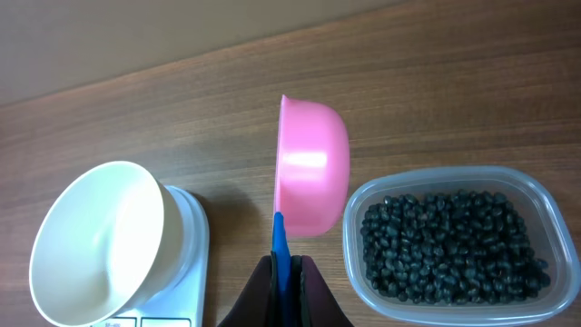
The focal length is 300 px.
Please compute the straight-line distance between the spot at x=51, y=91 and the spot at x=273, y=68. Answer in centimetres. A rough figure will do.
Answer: 50
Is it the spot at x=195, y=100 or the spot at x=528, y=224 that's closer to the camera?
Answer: spot at x=528, y=224
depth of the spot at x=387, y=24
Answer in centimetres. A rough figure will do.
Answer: 42
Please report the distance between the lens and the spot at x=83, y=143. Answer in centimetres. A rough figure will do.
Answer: 52
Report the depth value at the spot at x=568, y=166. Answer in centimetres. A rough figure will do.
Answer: 29
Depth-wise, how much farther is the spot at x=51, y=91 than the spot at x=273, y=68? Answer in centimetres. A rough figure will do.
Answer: 16
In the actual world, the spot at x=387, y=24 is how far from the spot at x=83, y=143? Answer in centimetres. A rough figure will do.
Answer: 54
